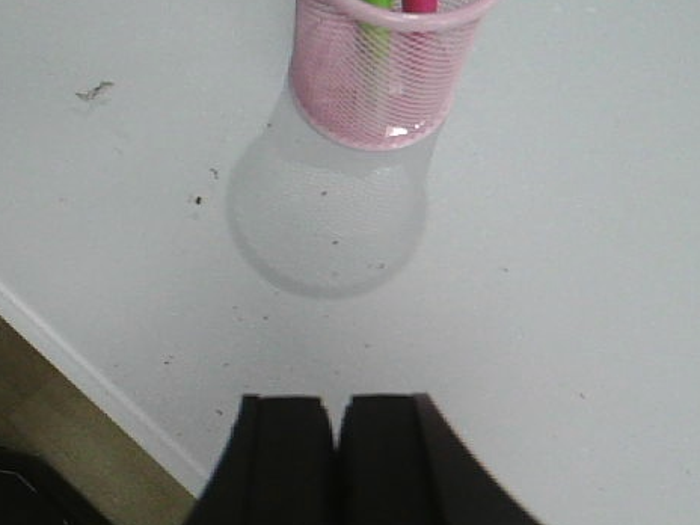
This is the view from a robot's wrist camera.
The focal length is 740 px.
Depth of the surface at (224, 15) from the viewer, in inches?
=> 14.6 inches.
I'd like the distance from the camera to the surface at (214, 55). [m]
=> 0.363 metres.
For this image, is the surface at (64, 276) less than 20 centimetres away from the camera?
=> No.
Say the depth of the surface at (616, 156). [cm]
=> 36.8 centimetres.
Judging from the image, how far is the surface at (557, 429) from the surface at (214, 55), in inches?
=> 9.2 inches.
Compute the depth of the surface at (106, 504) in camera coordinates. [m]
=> 0.921 metres.
